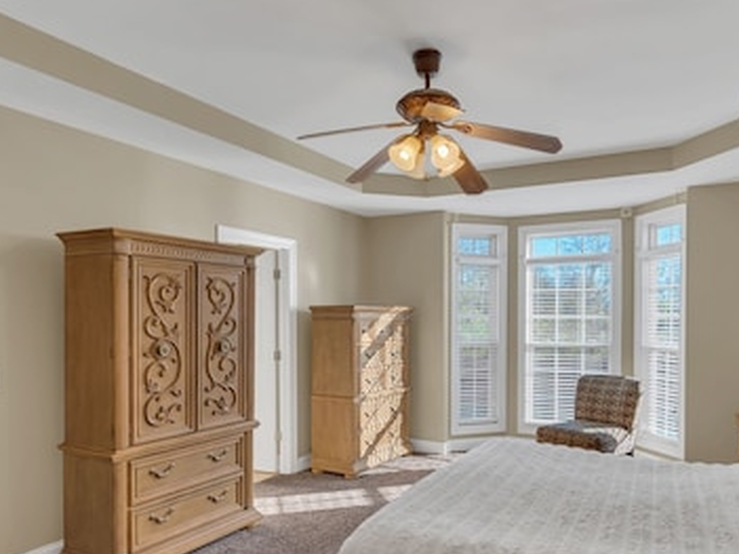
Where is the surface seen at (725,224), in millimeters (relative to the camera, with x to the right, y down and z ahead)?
(2725, -394, 4316)

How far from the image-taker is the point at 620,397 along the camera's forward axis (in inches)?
184

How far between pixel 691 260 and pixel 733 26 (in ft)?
7.66

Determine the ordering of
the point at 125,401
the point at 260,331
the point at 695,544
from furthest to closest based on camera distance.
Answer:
the point at 260,331 > the point at 125,401 > the point at 695,544

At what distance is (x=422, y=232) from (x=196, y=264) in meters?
2.76

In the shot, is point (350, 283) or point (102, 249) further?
point (350, 283)

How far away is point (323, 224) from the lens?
5.54 meters

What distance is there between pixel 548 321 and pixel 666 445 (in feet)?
5.17

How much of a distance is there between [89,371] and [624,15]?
122 inches

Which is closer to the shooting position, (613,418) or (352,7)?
(352,7)

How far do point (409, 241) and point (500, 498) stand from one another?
12.4 feet

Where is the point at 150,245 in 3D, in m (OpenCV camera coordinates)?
(-1.16, -0.15, 3.23)

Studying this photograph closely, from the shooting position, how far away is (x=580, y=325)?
5.50 metres

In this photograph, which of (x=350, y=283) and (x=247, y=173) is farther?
(x=350, y=283)

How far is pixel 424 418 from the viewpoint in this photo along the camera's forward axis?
5.70m

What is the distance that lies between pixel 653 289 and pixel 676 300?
1.14 ft

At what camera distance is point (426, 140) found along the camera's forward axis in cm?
290

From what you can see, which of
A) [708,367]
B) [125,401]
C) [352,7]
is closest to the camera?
[352,7]

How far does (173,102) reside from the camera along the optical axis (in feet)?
11.3

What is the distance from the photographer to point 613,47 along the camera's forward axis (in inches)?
109

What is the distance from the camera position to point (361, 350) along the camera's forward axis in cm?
503

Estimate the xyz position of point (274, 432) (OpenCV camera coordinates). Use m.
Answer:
(-0.82, 1.38, 5.05)

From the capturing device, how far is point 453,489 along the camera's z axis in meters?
2.40
